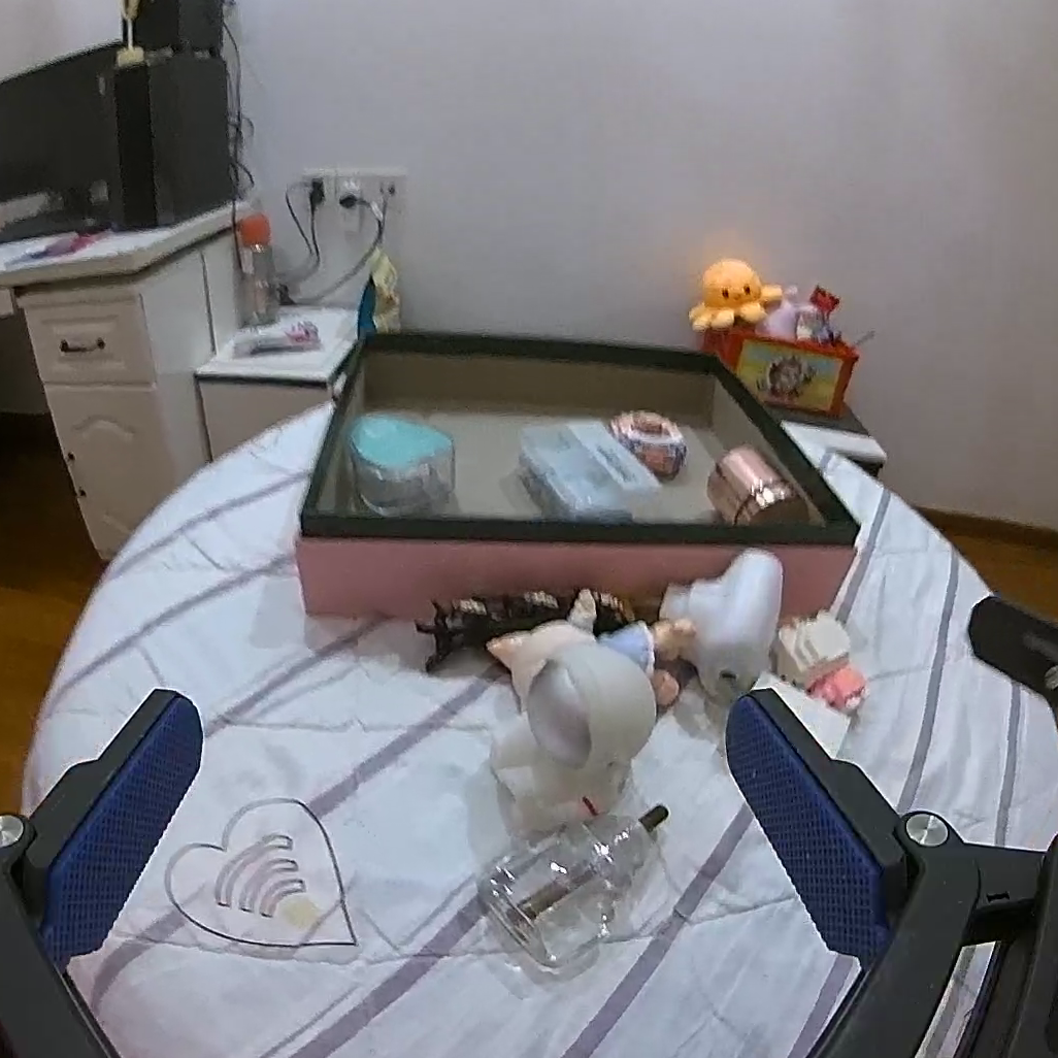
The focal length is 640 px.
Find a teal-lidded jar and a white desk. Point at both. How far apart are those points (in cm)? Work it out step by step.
Teal-lidded jar: pixel (400, 462), depth ≈ 34.2 cm
White desk: pixel (81, 267), depth ≈ 93.7 cm
Offset across the image ≈ 76.5 cm
Depth offset = 93.7 − 34.2 = 59.5 cm
Distance = √(offset across the image² + depth offset²) = √(76.5² + 59.5²) = 96.9 cm
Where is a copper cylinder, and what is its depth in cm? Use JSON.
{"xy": [758, 488], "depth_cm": 33.1}
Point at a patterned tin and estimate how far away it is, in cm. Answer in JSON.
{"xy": [646, 442], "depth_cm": 40.2}
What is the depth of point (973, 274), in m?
1.185
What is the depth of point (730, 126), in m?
1.134
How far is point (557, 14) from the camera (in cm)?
104.6
